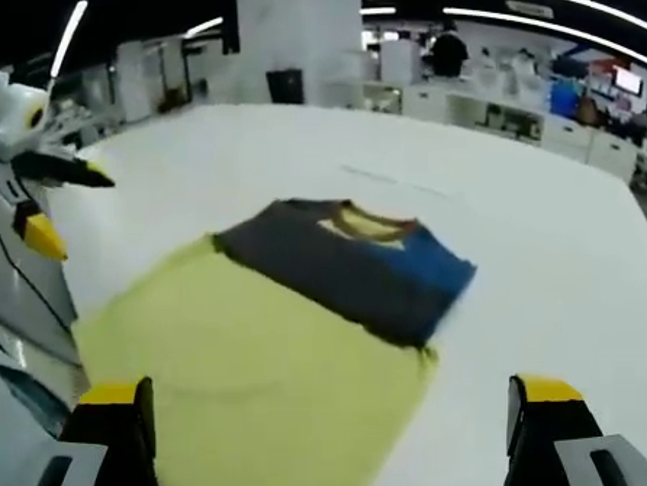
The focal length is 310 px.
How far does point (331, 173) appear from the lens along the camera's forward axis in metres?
0.640

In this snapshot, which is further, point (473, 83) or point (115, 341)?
point (473, 83)

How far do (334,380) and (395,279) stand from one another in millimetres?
144

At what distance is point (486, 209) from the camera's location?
19.05 inches

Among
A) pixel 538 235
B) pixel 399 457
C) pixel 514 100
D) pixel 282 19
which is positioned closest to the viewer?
pixel 399 457

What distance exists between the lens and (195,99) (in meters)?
5.426

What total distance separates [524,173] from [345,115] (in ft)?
2.481

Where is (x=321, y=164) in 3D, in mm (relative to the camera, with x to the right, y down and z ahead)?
(-5, -179, 687)

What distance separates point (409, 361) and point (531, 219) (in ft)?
1.234

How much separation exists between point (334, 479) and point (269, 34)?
349.6cm

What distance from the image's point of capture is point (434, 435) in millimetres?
196

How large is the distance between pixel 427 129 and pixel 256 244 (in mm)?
786

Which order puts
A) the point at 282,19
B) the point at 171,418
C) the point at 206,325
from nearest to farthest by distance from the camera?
the point at 171,418 < the point at 206,325 < the point at 282,19

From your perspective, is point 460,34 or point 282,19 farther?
point 460,34

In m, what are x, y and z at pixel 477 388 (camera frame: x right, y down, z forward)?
(0.136, 0.128, 0.226)

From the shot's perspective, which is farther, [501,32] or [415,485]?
[501,32]

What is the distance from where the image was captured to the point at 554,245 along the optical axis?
0.384m

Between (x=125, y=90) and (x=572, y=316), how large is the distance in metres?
6.611

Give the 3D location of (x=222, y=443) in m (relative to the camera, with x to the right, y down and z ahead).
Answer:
(-0.081, 0.160, 0.199)

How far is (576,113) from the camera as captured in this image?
1527 mm

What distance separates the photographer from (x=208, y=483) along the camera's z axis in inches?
6.59

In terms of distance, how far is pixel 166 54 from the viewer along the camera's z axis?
4.767 m

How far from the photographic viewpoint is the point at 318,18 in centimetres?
247.3
